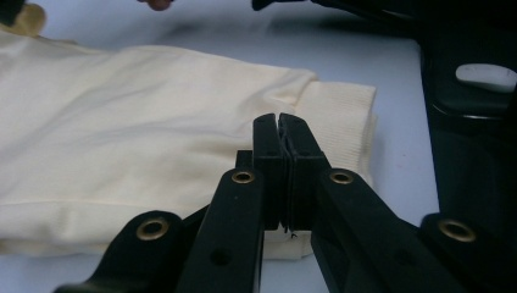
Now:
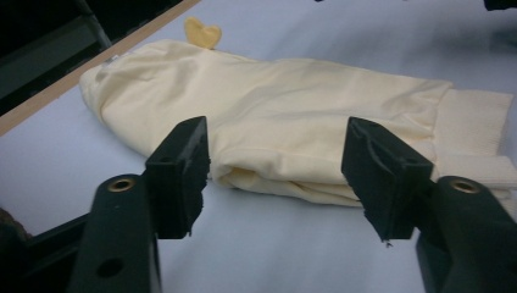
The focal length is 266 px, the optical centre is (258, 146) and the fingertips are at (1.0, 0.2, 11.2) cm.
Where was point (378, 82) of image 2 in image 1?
[237, 75]
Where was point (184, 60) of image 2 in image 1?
out of view
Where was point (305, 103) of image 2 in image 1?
[137, 112]
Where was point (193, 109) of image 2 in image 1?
out of view
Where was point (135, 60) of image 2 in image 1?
out of view
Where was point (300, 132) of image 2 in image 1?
[102, 166]
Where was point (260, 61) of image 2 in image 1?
[100, 52]
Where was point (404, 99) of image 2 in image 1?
[258, 99]
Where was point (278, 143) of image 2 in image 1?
[66, 188]
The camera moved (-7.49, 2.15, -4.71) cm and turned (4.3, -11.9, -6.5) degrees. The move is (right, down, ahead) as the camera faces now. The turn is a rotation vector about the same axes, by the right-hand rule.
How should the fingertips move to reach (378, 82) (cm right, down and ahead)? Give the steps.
Same point in image 1: (237, 75)
Lens distortion: small
With the camera's turn undone = (237, 75) rotated by (-4.3, 11.9, 6.5) degrees = (299, 97)
Parallax in x = 299 - 378 = -79 px
Pixels from centre = 299 - 258 = 41 px
Depth = (focal length × move right - pixels from centre × move ahead) / parallax = (266 × (-7.49) - 41 × (-4.71)) / (-79) = (-1992.34 - (-193.11)) / (-79) = -1799.23 / (-79) = 22.8 cm
Right of the camera ≈ 10.4 cm
Down from the camera ≈ -5.6 cm
Offset = (right, down, depth) - fingertips = (10.4, -5.6, 22.8) - (1.0, 0.2, 11.2) = (9.4, -5.8, 11.6) cm
Between the fingers? no
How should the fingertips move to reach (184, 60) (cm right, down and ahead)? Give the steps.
Same point in image 1: out of view, so can't triangulate
Estimated depth ≈ 30.0 cm
Right of the camera = (x - centre x) × depth / focal length = (184 - 258) × 30.0 / 266 = -8.3 cm
Down from the camera = (y - centre y) × depth / focal length = (60 - 146) × 30.0 / 266 = -9.7 cm
Offset = (right, down, depth) - fingertips = (-8.3, -9.7, 30.0) - (1.0, 0.2, 11.2) = (-9.3, -9.9, 18.8) cm
Between the fingers? no
